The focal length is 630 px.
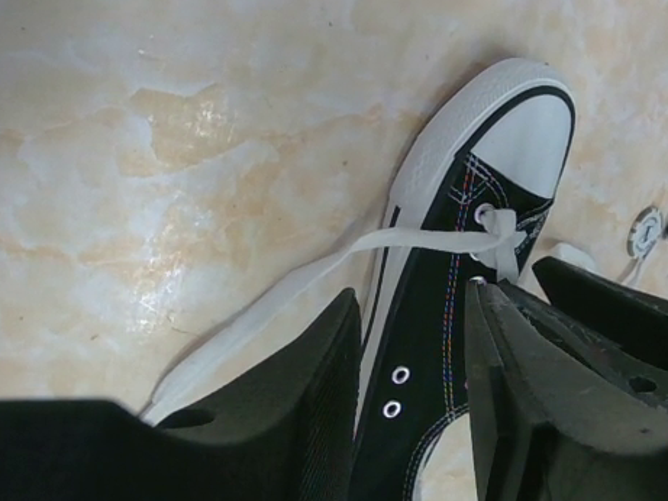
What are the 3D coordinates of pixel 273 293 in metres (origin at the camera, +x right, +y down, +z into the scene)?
(-0.024, 0.018, 0.271)

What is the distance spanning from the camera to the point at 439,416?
0.303 metres

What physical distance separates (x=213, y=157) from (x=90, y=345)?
79 mm

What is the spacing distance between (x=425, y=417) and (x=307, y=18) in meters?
0.187

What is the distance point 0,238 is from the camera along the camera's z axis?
207mm

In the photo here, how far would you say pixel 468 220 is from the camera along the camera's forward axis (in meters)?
0.266

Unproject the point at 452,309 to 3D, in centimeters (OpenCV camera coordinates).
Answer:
(5.5, 2.7, 28.4)

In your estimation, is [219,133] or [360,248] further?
[360,248]

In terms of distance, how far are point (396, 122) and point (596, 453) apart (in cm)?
23.7

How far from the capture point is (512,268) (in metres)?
0.277

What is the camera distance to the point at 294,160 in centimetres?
25.2

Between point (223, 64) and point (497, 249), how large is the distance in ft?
0.449

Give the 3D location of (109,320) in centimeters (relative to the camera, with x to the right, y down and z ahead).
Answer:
(-7.9, 2.5, 23.7)

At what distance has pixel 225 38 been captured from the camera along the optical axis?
8.59 inches

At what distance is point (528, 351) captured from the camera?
3.94 inches

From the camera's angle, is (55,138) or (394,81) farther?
(394,81)

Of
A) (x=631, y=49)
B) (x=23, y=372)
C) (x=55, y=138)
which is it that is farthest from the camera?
(x=631, y=49)

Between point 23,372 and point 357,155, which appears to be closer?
point 23,372

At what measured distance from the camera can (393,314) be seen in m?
0.278

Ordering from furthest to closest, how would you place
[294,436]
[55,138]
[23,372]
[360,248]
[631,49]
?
[631,49], [360,248], [23,372], [55,138], [294,436]

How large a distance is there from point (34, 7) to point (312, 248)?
134 millimetres

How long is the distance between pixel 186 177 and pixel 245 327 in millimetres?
73

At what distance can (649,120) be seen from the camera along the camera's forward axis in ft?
1.259
